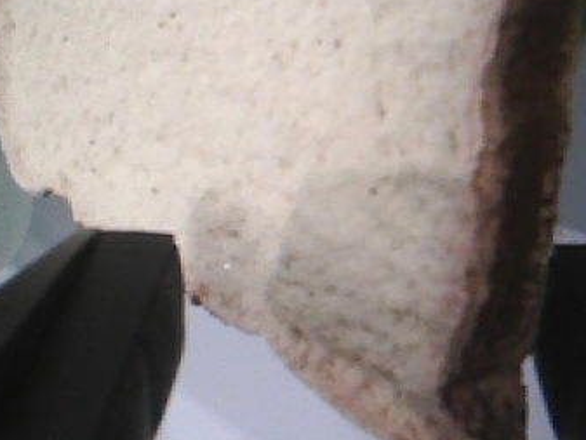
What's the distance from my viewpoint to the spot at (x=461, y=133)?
10.2 cm
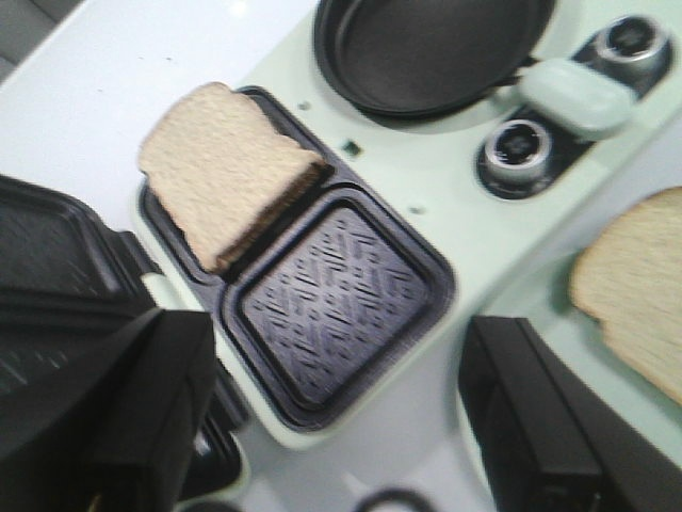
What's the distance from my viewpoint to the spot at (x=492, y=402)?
9.1 cm
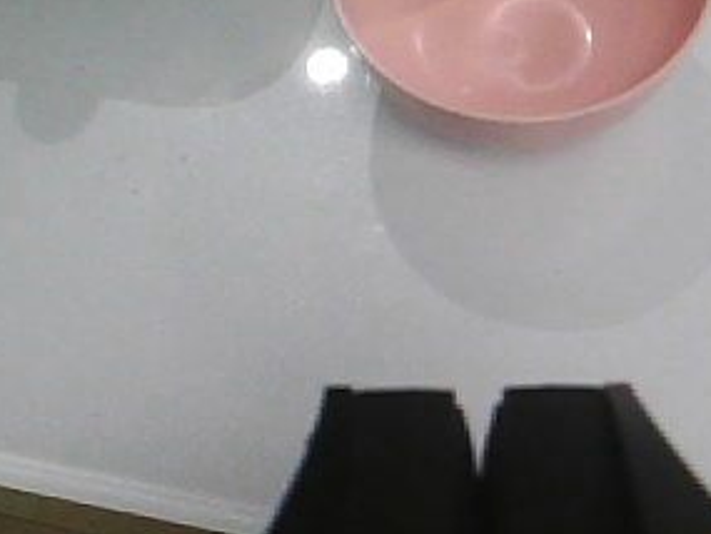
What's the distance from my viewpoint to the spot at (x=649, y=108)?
44.8 cm
